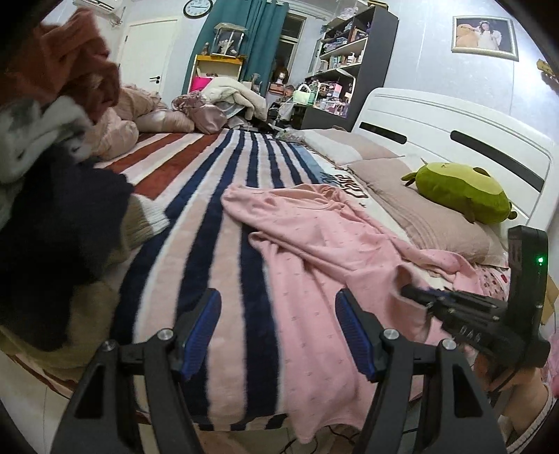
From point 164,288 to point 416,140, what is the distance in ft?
4.16

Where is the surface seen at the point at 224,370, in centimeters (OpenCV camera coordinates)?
(-5.0, 12.2, 16.4)

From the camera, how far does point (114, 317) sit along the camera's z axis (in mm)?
154

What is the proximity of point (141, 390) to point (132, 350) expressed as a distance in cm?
13.2

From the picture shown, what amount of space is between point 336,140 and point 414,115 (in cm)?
52.3

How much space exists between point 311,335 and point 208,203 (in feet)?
0.99

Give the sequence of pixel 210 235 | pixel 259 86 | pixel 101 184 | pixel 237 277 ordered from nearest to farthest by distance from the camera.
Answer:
pixel 101 184 < pixel 237 277 < pixel 210 235 < pixel 259 86

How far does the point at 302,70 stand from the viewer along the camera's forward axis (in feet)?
7.93

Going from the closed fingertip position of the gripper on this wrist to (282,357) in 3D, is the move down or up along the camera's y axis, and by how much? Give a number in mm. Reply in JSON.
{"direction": "down", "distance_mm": 82}

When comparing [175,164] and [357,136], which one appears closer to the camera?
[175,164]

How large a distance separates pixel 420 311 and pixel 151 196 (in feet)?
1.49

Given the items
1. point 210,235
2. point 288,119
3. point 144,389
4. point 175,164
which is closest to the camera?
point 144,389

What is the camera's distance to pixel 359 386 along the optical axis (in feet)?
0.60

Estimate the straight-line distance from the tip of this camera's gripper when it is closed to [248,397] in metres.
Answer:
0.12

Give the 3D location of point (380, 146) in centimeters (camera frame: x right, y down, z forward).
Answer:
(58.8, -52.0, 106.3)

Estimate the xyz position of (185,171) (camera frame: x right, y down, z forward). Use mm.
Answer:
(-245, -169, 507)

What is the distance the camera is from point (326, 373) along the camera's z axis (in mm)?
181

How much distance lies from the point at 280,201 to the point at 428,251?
0.35m

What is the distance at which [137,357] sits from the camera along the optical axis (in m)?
0.06

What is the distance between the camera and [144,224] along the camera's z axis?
264mm

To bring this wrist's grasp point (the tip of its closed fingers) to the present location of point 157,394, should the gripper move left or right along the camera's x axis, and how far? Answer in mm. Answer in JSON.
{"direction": "left", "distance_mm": 36}

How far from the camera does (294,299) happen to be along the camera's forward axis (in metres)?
0.23

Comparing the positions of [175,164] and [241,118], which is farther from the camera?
[241,118]

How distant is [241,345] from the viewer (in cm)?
18.4

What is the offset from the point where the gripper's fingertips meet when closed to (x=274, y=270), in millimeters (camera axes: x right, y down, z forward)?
(-5, 9, 140)

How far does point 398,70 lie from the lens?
1.10 m

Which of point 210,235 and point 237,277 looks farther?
point 210,235
